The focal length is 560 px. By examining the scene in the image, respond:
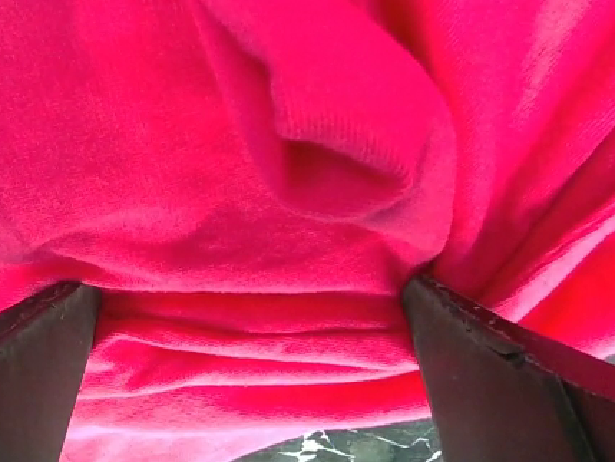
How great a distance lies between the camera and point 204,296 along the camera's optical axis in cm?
13.8

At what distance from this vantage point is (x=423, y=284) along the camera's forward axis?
0.138 meters

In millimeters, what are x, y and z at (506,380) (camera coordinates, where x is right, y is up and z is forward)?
(32, -24, 95)

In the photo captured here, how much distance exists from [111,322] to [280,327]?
0.142ft

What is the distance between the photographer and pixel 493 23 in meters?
0.103

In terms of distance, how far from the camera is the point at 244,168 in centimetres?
12.0

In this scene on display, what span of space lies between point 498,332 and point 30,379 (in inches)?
3.45

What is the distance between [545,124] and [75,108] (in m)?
0.096

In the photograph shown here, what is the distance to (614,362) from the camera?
0.679 feet

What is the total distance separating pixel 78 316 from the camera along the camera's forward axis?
12.9cm

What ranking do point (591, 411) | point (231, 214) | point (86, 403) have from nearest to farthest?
1. point (591, 411)
2. point (231, 214)
3. point (86, 403)

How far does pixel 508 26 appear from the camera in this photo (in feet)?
0.342

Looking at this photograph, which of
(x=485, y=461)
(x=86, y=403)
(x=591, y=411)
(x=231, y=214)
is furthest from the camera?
(x=86, y=403)

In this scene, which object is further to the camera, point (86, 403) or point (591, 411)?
point (86, 403)

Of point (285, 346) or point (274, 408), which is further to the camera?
point (274, 408)

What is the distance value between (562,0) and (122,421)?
0.152 meters

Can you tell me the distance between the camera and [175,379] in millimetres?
149

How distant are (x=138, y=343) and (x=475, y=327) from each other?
8.5cm

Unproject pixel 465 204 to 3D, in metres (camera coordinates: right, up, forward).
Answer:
(0.035, 0.006, 0.128)

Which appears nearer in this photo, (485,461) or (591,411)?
(591,411)

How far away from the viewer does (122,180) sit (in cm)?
11.2

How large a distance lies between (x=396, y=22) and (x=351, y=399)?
108 mm

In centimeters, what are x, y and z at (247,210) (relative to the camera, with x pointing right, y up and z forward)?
(-1.4, 0.5, 12.4)
